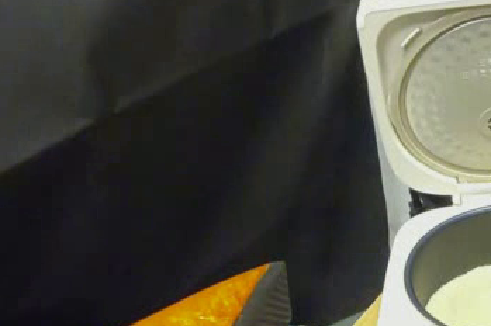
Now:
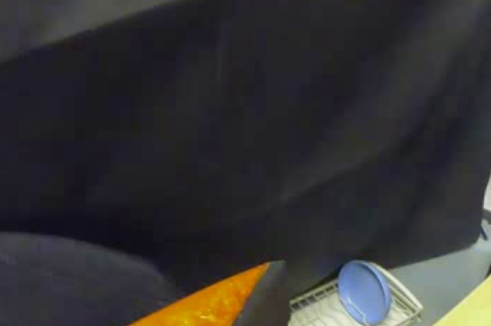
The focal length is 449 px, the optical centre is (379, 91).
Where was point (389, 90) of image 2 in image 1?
[255, 179]
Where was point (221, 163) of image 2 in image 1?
[121, 267]
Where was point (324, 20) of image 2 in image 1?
[175, 134]
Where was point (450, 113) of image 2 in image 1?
[328, 183]
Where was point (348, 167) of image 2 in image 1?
[238, 251]
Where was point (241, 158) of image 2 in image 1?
[137, 260]
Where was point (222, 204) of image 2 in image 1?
[134, 299]
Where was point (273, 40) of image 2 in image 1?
[134, 160]
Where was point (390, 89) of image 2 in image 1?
[256, 177]
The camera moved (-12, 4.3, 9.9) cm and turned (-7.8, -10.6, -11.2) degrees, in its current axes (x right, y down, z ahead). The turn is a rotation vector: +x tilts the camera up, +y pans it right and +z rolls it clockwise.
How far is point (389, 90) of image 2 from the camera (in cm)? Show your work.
Match in image 1: (255, 179)
Lens distortion: too large to triangulate
Depth ≈ 78.9 cm
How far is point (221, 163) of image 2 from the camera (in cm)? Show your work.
Match in image 1: (121, 267)
Lens distortion: too large to triangulate
Depth ≈ 56.8 cm
